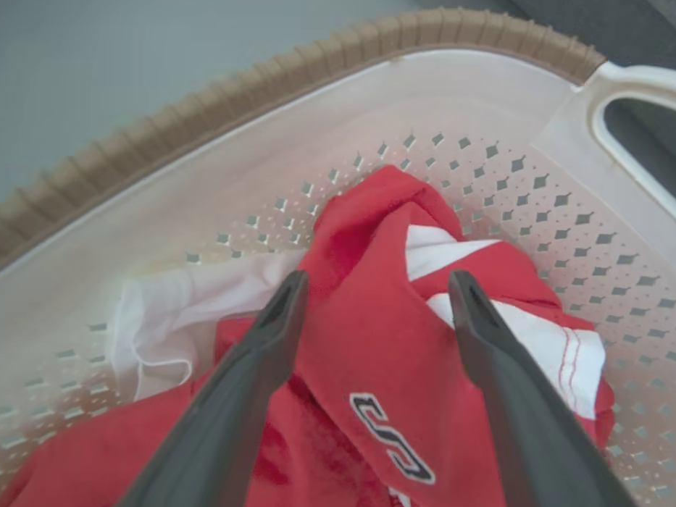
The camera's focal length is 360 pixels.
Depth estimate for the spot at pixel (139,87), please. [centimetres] 26.8cm.
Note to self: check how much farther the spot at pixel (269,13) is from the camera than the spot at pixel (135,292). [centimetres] 16.3cm.
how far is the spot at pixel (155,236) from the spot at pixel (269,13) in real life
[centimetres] About 25.7cm, straight-line.
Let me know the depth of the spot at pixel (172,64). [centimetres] Estimated at 27.6cm.
